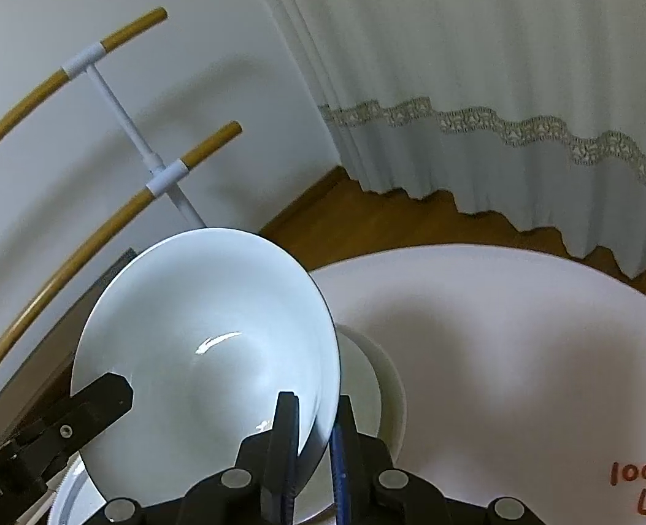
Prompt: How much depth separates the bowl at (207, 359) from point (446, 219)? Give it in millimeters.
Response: Point (446, 219) sits 1175 mm further back.

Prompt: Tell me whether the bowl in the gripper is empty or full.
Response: It is empty.

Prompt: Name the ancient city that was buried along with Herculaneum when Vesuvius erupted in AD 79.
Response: Pompeii

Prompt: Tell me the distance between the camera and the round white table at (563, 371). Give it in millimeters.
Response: I'd estimate 194 mm.

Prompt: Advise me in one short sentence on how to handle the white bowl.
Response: Grip it gently but securely by the rim so it doesn't slip or chip.

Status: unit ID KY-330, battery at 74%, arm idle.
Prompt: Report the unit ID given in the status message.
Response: The unit ID is KY-330.

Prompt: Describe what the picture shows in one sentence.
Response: A black gripper holds a white bowl near other pale dishes and a round white surface, with a wooden-barred rack, a wooden floor and a pale curtain behind.

